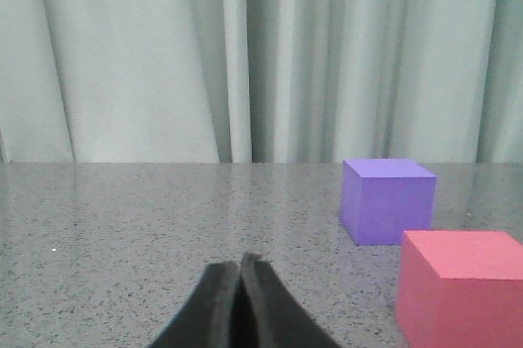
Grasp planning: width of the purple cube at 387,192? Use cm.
Maybe 7.9 cm.
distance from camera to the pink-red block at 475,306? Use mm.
It's roughly 239 mm from the lens.
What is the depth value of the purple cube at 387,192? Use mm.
396 mm from the camera.
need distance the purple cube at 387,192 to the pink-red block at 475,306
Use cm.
I'd say 16.6 cm.
